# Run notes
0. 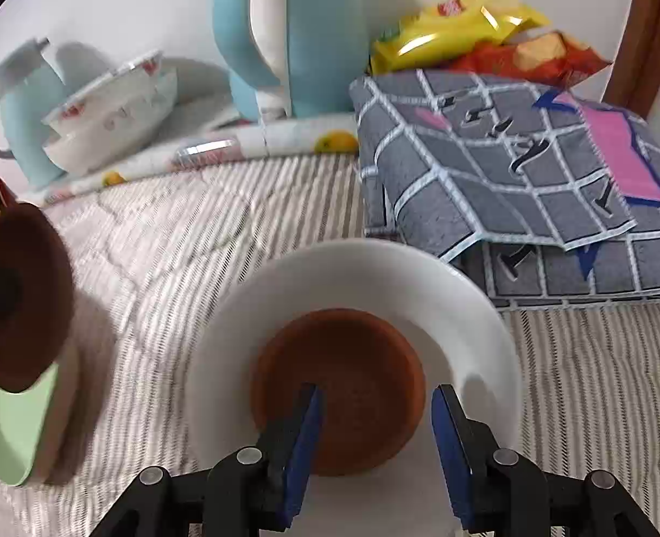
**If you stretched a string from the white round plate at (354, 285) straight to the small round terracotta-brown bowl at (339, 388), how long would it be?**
I'd say 0.044 m.

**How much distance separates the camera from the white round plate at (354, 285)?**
About 0.143 m from the camera.

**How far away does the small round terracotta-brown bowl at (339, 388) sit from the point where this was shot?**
0.134 m, roughly.

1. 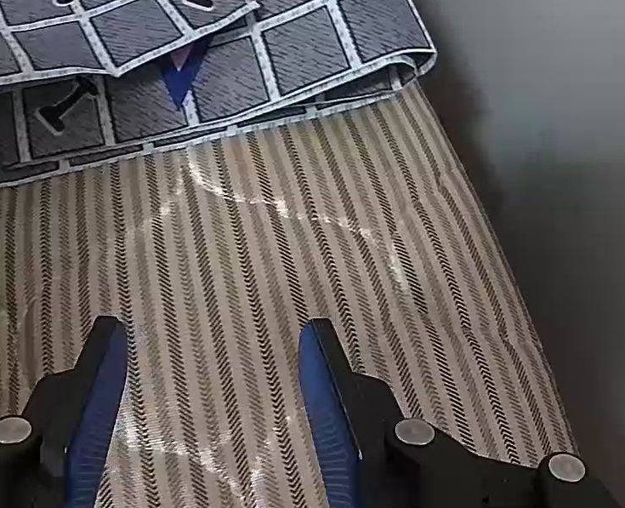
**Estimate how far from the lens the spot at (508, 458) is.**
Depth: 0.178 m.

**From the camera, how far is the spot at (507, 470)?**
The camera is 0.078 m from the spot at (507, 470).

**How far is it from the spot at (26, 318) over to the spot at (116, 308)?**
Somewhere around 0.037 m.

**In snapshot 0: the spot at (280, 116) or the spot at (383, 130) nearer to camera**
The spot at (383, 130), I think.

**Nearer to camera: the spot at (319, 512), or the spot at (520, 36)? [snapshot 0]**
The spot at (319, 512) is the nearer one.

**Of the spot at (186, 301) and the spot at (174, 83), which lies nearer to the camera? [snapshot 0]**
The spot at (186, 301) is nearer.

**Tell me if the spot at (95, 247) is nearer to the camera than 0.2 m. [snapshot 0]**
no

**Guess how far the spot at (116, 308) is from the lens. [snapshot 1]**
Approximately 0.185 m.

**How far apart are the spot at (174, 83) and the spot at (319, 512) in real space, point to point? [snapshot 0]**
I get 0.434 m.

